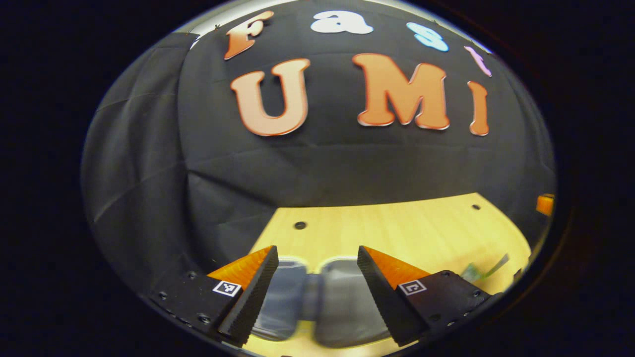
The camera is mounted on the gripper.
Could you estimate how far the small suitcase at column 317, row 297 is from the camera?
(A) 38.1 centimeters (B) 25.6 centimeters
Answer: B
From this vantage point, how far off is pixel column 391, row 81?
(A) 38.1 centimeters (B) 20.5 centimeters
Answer: A
Pixel column 226, row 190 — depth?
(A) 67.9 centimeters (B) 43.6 centimeters
Answer: A
Determine whether pixel column 379, row 101 is positioned farther from the camera than pixel column 308, row 174.
(A) No (B) Yes
Answer: A
Find the depth of pixel column 402, row 106.
(A) 9.1 centimeters (B) 19.8 centimeters (C) 42.9 centimeters (D) 93.1 centimeters
Answer: C
Calculate the distance from the small suitcase at column 317, row 297 to pixel column 402, row 106.
(A) 114.3 centimeters (B) 336.3 centimeters (C) 66.7 centimeters (D) 196.1 centimeters
Answer: C
From this vantage point, how far off is pixel column 279, row 129?
(A) 53.0 centimeters (B) 29.2 centimeters
Answer: A
